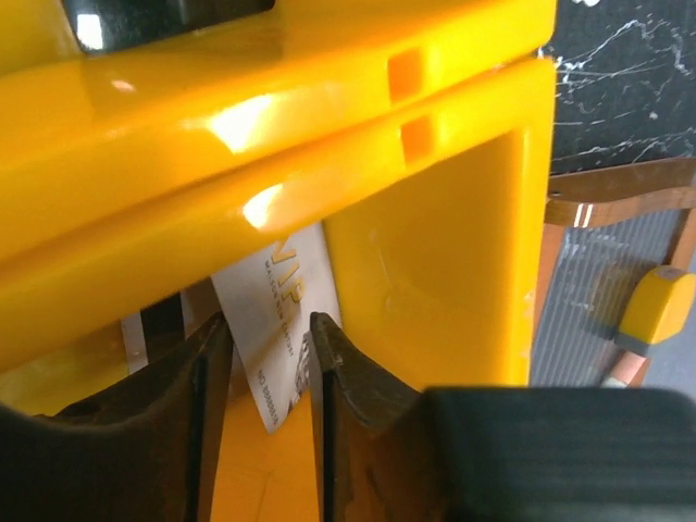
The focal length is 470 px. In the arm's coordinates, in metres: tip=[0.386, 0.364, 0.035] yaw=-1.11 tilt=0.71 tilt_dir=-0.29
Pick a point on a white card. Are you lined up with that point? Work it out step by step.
White card: at (273, 287)
Where the gripper would land if lowered vertically: (267, 321)
Offset right in the image ≈ 0.003 m
Offset up in the image ≈ 0.011 m
Image right, in the arm's axes = (cos(yaw), sin(yaw)) = (cos(-1.11), sin(-1.11)) = (0.445, -0.896)
Image up, in the arm's axes = (-sin(yaw), cos(yaw)) = (0.896, 0.445)
Move = offset right × image right + offset up × image up = 0.003 × (0.445, -0.896) + 0.011 × (0.896, 0.445) = (0.011, 0.002) m
New position = tip + move = (0.386, 0.364) + (0.011, 0.002) = (0.397, 0.366) m
Distance to move = √(0.011² + 0.002²) = 0.011 m
Lined up (within 0.02 m)? 0.011 < 0.02, so yes
